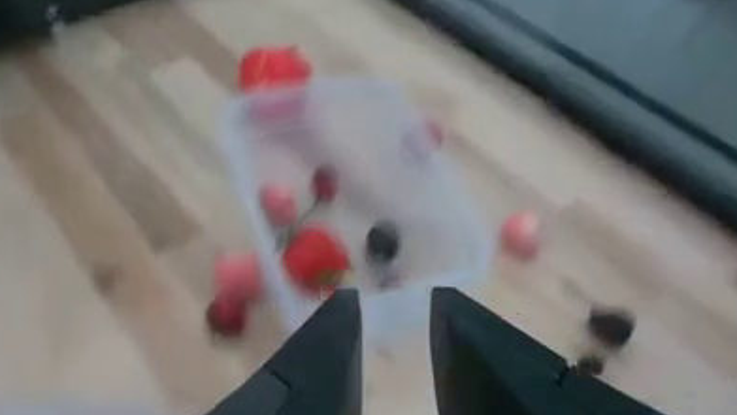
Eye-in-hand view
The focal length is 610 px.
Depth reading at the spot at 10,95? Give it in inches. Use a full sentence.
The camera sees the spot at 10,95 at a depth of 19.5 in.
Depth reading at the spot at 711,66? Give it in inches. Use a full sentence.
The camera sees the spot at 711,66 at a depth of 87.7 in.
Depth reading at the spot at 615,302? Give it in inches. Use a full sentence.
The camera sees the spot at 615,302 at a depth of 16.8 in.
Depth reading at the spot at 605,283? Give it in inches. Use a full sentence.
The camera sees the spot at 605,283 at a depth of 17.2 in.
Depth reading at the spot at 70,146? Give it in inches. Use a full sentence.
The camera sees the spot at 70,146 at a depth of 18.3 in.
Depth reading at the spot at 517,372? Give it in inches. Use a full sentence.
The camera sees the spot at 517,372 at a depth of 2.9 in.
If I drew a straight line from the spot at 711,66 to the spot at 605,283, how long would it be? Give it in inches. Use a full sentence.
Measured in 3D, the distance from the spot at 711,66 to the spot at 605,283 is 84.6 in.
Measure the spot at 10,95 to the spot at 615,302, straight line. Give it in inches. Use a full sentence.
A string stretched from the spot at 10,95 to the spot at 615,302 would measure 19.6 in.
